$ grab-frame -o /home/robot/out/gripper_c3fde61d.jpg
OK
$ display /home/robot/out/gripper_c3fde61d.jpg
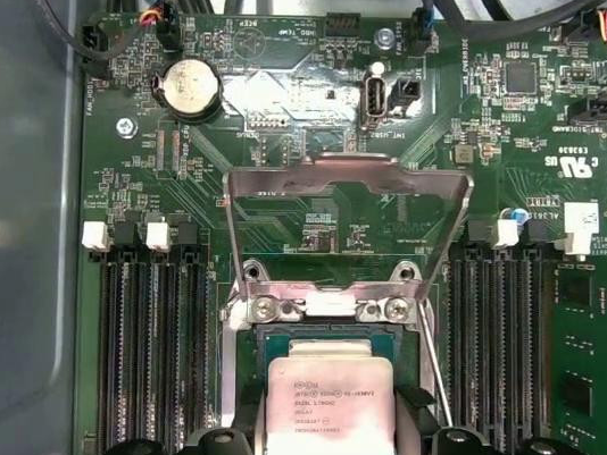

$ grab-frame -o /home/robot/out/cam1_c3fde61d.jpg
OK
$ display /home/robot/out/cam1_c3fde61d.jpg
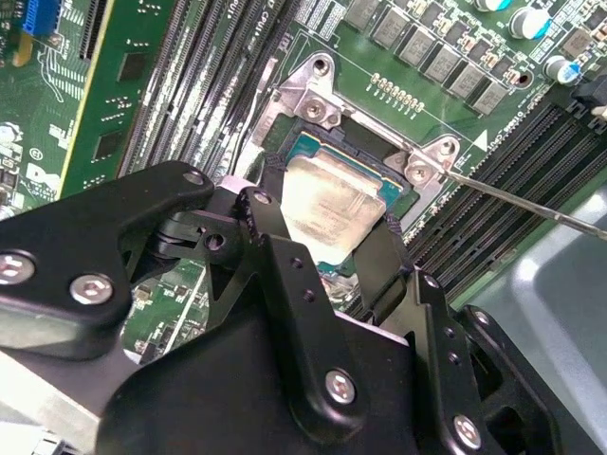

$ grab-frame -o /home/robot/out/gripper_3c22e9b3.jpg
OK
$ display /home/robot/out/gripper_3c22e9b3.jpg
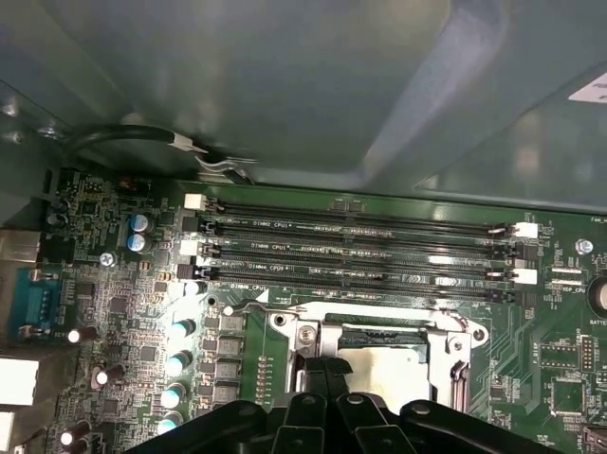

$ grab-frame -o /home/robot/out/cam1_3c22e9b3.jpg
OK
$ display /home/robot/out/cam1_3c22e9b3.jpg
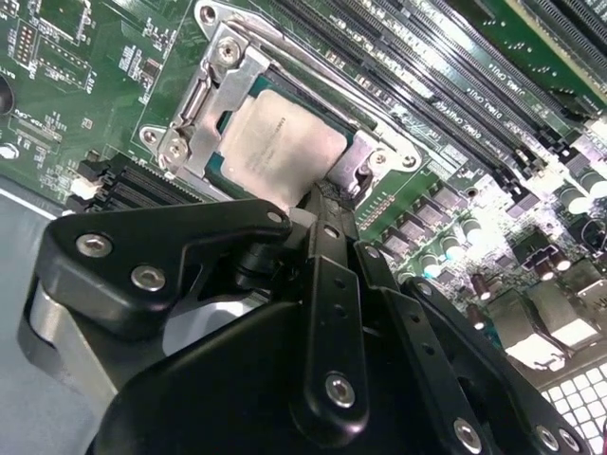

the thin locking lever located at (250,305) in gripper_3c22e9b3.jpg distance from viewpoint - 0.175 m
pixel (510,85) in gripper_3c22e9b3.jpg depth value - 0.080 m
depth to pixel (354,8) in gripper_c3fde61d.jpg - 0.183 m
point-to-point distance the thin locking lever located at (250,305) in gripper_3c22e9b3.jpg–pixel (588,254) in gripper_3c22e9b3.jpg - 0.167 m
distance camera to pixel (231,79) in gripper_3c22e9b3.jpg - 0.096 m
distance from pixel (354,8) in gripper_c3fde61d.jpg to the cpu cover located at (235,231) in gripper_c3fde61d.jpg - 0.103 m
